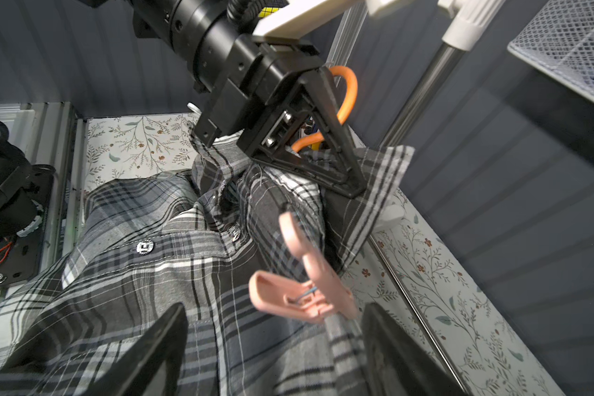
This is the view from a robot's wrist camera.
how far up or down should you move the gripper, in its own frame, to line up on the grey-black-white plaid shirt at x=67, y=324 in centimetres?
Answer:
7.6 centimetres down
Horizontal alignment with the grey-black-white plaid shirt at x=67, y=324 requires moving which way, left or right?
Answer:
Left
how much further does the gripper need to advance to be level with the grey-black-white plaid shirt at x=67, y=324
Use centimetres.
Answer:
4.7 centimetres
